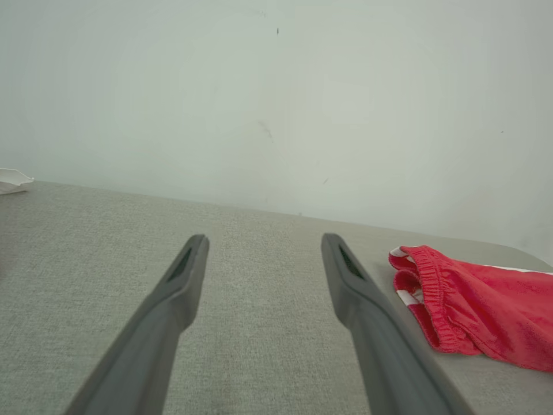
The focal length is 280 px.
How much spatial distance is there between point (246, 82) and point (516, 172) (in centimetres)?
69.6

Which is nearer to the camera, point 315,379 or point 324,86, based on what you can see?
point 315,379

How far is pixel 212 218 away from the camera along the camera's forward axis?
33.7 cm

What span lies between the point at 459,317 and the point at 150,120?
20.14 inches

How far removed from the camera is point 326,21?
1.518 ft

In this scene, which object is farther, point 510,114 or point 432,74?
point 510,114

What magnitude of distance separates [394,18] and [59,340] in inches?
24.28

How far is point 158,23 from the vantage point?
413 millimetres

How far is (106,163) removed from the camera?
0.504 meters

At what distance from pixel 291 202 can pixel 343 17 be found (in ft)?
1.168

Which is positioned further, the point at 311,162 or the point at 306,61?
the point at 311,162

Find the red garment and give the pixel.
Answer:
(511,311)

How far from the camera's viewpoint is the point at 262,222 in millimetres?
353

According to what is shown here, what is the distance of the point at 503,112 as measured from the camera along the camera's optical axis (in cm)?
62.1

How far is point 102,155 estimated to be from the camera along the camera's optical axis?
1.624 feet

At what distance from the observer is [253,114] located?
0.516m

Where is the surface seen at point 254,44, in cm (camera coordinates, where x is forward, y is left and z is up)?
(45.8, 3.7, 26.9)

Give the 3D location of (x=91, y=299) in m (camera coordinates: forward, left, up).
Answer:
(0.193, 0.133, -0.066)
